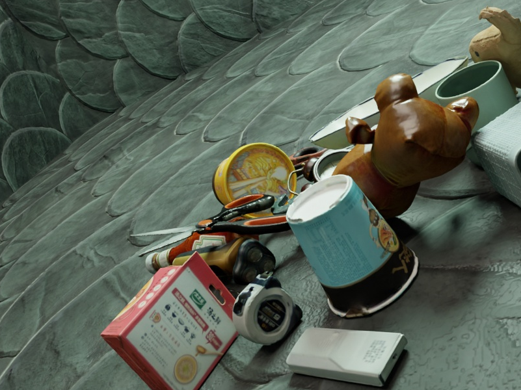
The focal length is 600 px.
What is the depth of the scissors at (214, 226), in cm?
80.4
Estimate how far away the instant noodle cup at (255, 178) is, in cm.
95.6
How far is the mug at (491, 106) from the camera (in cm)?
72.6
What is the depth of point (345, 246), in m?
0.569
